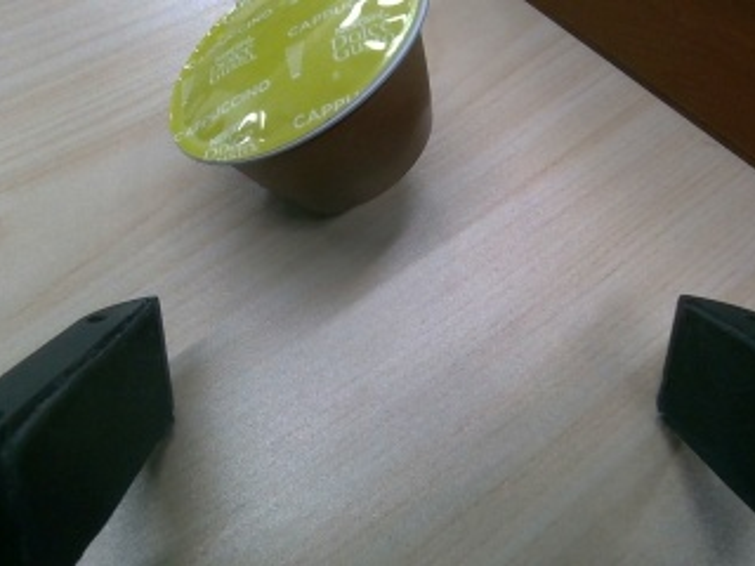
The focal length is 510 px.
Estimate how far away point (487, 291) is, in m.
0.11
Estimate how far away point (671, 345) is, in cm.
8.6
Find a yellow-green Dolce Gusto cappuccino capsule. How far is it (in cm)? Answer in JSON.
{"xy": [303, 88], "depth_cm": 8.5}
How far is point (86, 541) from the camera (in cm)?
6.5
